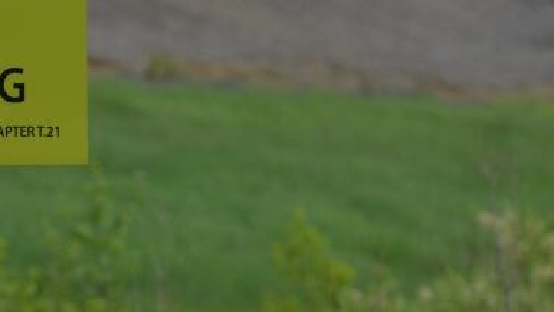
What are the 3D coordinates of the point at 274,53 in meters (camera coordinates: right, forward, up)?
(-0.07, 40.75, 2.70)

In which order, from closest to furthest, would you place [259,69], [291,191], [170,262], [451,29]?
[170,262] → [291,191] → [259,69] → [451,29]

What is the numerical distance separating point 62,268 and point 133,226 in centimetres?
697

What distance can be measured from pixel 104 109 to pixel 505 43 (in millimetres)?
23203

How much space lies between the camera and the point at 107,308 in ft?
29.2

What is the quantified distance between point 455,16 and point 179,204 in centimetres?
2941

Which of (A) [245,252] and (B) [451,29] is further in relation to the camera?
(B) [451,29]

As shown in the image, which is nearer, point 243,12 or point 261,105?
point 261,105

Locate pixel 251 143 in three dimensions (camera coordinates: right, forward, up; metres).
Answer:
(-0.40, 24.09, 0.20)

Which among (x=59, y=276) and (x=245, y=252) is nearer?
(x=59, y=276)

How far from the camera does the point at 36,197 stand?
18.2 metres

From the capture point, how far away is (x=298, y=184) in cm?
2128

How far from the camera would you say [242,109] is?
27.0 metres

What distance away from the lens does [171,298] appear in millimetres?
14325

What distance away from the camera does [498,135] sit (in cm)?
2606

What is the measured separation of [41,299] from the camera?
8951 mm

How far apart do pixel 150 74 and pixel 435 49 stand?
11045mm

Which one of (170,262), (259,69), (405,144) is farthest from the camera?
(259,69)

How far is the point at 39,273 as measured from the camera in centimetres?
931

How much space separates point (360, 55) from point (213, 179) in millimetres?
22278

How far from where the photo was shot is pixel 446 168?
76.9ft

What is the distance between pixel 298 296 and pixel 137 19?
26.8 meters

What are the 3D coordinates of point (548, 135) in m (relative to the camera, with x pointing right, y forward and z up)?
(4.77, 27.33, 0.36)
